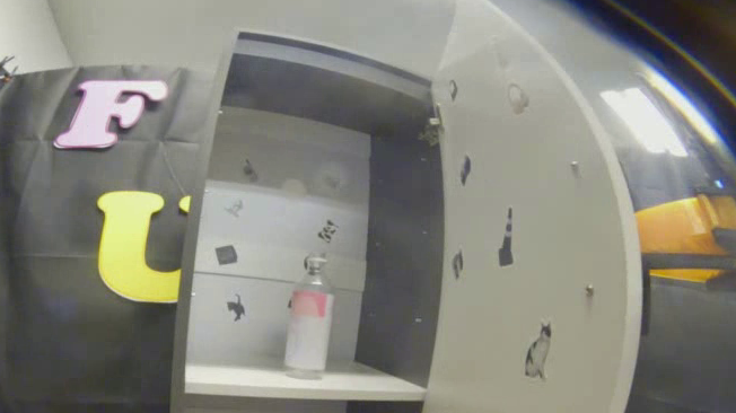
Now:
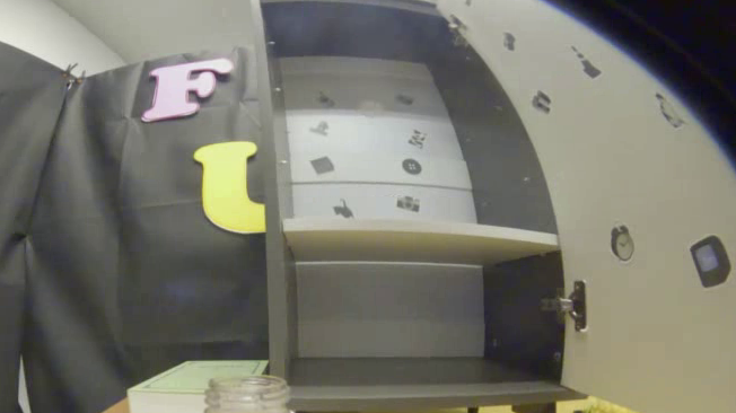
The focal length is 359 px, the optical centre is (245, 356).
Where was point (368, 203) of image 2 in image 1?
[261, 302]
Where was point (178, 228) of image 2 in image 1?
[70, 286]
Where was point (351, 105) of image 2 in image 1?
[274, 182]
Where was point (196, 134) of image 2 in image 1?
[105, 175]
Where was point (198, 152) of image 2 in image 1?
[102, 198]
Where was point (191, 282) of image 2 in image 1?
[79, 344]
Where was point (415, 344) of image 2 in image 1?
out of view
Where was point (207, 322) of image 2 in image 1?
[92, 384]
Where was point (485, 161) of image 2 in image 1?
[388, 275]
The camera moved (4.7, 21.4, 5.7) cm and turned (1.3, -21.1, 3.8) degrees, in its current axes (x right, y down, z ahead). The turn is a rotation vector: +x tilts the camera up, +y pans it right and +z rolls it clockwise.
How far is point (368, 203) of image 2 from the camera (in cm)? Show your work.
Same point in image 1: (261, 302)
Lens distortion: too large to triangulate
Estimated depth: about 61.5 cm
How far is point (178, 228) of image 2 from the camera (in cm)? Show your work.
Same point in image 1: (70, 286)
Lens distortion: too large to triangulate
Estimated depth: about 87.5 cm
